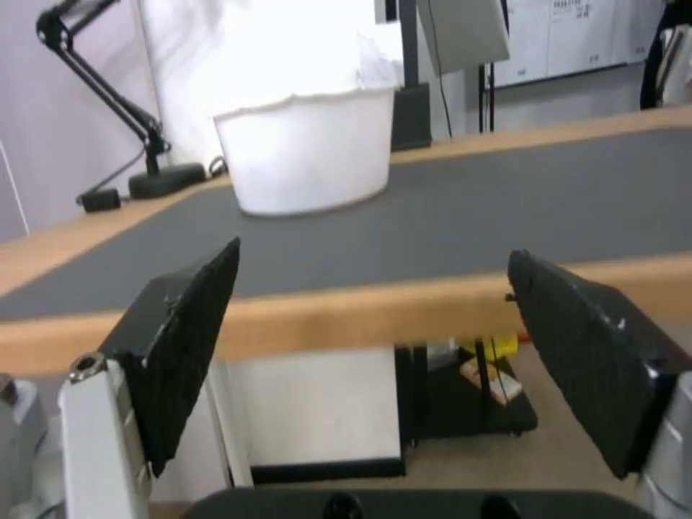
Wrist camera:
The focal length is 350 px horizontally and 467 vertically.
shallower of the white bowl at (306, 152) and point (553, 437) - the white bowl at (306, 152)
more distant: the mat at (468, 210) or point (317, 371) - point (317, 371)
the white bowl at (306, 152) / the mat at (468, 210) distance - 16.9 centimetres
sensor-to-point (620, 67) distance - 258.3 centimetres
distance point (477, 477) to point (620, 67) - 273.8 centimetres
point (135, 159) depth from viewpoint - 87.8 centimetres
